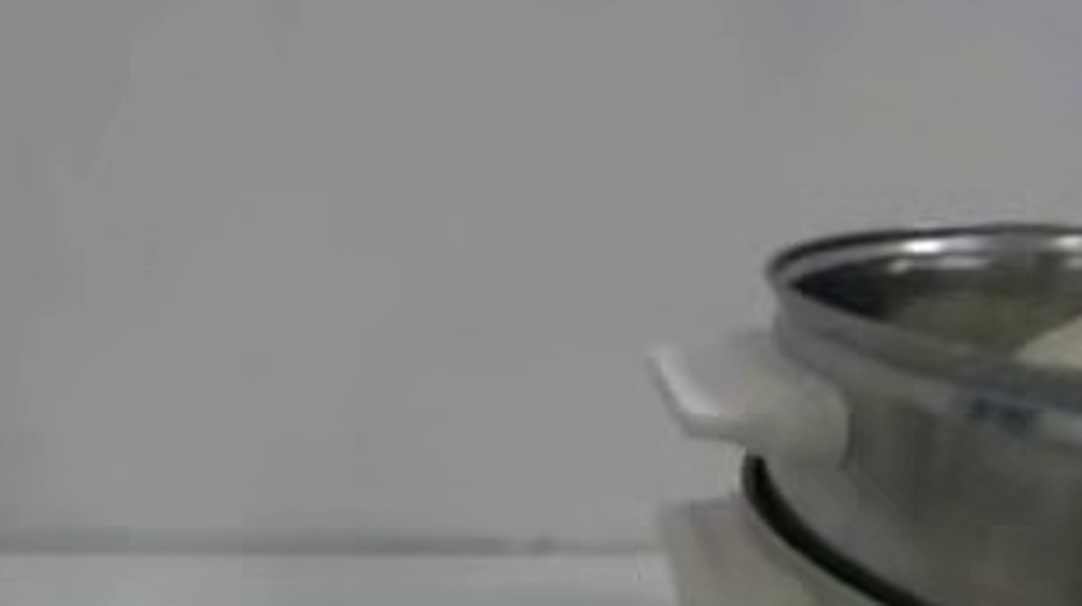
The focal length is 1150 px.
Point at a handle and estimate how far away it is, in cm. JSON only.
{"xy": [751, 401], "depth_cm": 32.3}
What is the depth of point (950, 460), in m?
0.281
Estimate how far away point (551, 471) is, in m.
0.694
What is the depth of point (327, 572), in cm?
67.0
